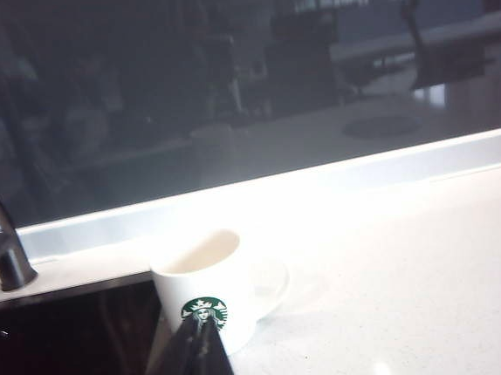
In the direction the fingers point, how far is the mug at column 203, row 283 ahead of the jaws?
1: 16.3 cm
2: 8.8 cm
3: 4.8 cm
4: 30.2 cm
1

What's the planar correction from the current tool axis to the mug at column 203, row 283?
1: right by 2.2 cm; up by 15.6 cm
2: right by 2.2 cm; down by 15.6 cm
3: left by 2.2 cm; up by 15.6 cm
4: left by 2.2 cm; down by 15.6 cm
4

